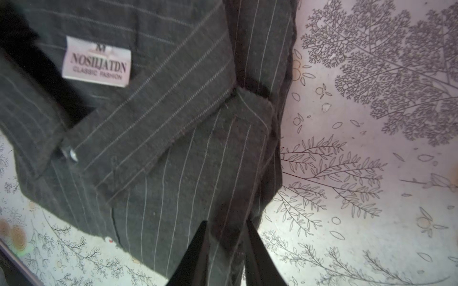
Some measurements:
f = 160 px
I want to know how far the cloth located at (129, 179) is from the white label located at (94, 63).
They're about 7.3cm apart.
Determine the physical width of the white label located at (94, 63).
Just about 2.4cm.
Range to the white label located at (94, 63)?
Approximately 10.2cm.
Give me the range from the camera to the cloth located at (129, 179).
Approximately 10.4cm.
